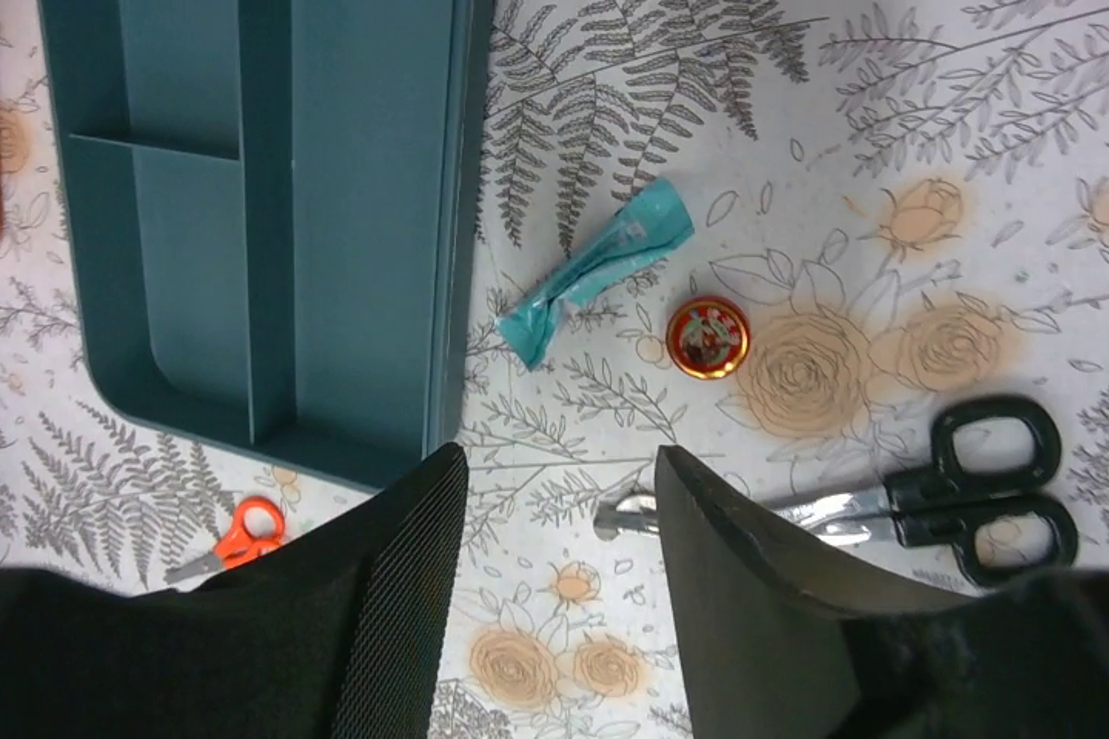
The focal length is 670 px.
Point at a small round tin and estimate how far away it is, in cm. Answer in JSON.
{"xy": [709, 324], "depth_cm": 20.4}
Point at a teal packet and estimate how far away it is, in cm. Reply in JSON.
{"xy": [650, 227], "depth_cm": 20.3}
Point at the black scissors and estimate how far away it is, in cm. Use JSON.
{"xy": [926, 508], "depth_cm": 20.4}
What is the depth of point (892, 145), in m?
0.182
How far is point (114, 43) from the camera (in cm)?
24.1
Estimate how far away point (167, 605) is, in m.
0.043
